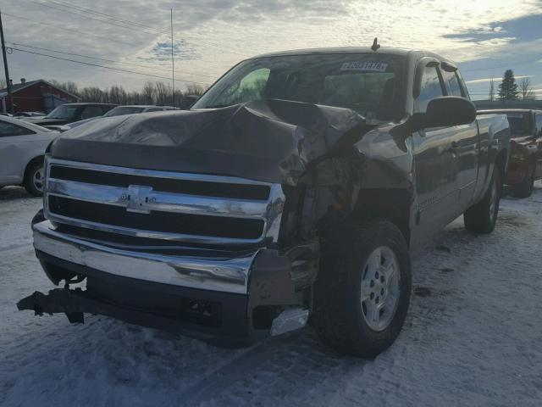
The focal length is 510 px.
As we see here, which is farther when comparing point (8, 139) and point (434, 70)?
point (8, 139)

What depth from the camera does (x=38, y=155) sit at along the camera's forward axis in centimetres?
897

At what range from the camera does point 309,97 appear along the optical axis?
12.2 feet

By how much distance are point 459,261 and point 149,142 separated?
3.74 meters

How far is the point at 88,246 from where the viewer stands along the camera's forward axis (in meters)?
2.58

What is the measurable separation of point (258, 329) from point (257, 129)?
0.98 meters

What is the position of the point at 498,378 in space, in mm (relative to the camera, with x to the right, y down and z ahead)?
(1279, 983, 2848)

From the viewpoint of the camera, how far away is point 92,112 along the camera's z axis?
58.7 ft

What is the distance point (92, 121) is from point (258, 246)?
1476 millimetres

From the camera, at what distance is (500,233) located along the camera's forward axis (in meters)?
6.43

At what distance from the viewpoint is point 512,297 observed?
4117 millimetres

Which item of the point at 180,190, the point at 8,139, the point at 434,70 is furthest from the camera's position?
the point at 8,139

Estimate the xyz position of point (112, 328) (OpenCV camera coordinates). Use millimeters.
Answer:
(-1079, 849, 3441)

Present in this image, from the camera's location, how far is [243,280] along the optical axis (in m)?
2.26

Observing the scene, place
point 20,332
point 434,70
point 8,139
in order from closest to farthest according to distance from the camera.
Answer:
point 20,332 < point 434,70 < point 8,139

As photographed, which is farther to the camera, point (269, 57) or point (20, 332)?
point (269, 57)

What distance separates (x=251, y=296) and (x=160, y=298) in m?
0.52

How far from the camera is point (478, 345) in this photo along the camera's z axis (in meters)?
3.26

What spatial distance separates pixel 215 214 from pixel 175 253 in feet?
0.88

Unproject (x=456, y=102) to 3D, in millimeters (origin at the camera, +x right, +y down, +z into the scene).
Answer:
(1235, -676, 3381)

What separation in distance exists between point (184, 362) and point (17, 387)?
2.94 ft

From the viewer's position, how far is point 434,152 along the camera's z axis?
382 centimetres

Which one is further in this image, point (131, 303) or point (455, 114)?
point (455, 114)
